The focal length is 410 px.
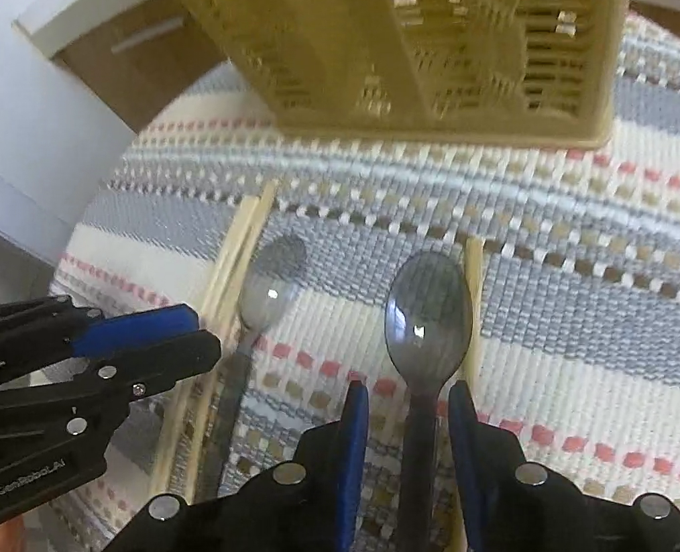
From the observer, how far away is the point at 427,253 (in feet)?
0.558

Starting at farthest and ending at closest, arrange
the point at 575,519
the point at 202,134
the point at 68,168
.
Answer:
the point at 68,168 > the point at 202,134 > the point at 575,519

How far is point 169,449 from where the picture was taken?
0.620 feet

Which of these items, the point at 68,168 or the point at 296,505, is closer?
the point at 296,505

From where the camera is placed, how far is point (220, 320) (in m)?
0.202

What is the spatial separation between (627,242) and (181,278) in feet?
0.739

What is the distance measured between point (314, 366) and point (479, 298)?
7.4cm

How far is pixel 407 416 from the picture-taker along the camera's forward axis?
15.1 cm

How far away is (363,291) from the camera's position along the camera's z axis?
178 millimetres

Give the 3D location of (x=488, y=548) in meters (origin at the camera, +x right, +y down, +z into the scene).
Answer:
(0.026, 0.051, 0.061)

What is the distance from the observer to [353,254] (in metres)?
0.186

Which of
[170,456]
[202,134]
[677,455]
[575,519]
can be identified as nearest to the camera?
[575,519]

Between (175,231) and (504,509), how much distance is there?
234mm

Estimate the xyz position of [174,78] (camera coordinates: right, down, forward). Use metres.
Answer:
(-0.218, -0.248, 0.452)

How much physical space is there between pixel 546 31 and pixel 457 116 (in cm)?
6.3

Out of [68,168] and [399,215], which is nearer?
[399,215]

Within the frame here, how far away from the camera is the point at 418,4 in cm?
12.0

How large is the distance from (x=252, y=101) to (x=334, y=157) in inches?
3.76

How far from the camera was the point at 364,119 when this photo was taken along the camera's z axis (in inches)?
7.78

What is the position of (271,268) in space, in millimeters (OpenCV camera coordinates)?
(-33, -4, 201)

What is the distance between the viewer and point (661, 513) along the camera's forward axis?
5.0 cm

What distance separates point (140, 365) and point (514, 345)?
0.138 m
